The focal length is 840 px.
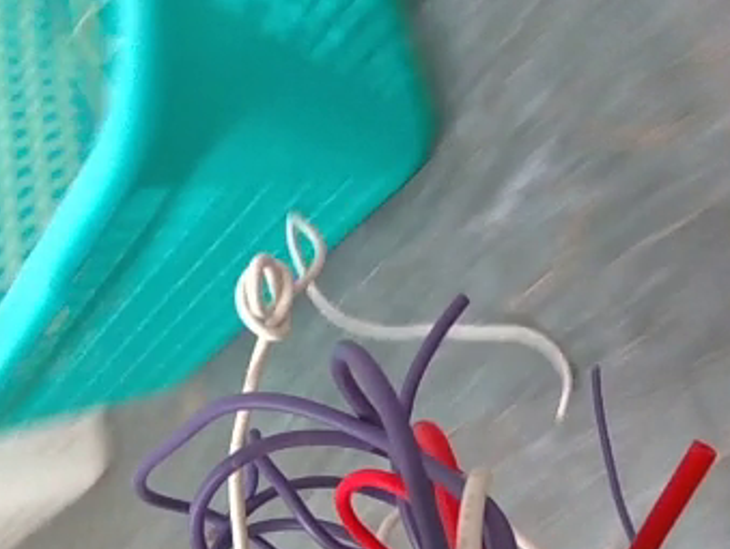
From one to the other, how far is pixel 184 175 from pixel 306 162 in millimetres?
36

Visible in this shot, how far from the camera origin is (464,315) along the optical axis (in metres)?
0.24

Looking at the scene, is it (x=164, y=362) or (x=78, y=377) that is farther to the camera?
(x=164, y=362)

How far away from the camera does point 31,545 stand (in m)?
0.54

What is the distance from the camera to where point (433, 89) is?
0.848 ft

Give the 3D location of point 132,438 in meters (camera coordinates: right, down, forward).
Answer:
(-0.111, 0.080, 0.426)

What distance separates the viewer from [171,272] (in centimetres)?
24.6

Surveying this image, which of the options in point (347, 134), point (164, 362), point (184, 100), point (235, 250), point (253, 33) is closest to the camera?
point (184, 100)

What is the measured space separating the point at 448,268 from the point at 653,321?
0.241ft

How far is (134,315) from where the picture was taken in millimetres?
267

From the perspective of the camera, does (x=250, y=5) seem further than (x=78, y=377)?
No

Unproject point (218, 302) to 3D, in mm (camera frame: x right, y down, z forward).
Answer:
(-47, 10, 289)

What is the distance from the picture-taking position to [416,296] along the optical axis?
257 millimetres

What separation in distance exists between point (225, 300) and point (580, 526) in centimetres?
14.6

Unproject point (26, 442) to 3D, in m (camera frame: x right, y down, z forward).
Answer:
(-0.153, 0.078, 0.408)

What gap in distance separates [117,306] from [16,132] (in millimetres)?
202

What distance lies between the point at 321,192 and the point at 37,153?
22.8 cm

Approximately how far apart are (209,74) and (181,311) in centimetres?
11.4

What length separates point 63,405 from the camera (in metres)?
0.32

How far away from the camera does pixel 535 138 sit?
0.730 ft

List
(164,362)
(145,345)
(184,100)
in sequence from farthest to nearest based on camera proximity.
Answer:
(164,362)
(145,345)
(184,100)

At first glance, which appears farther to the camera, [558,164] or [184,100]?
[558,164]

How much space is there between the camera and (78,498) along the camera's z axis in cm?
48.0
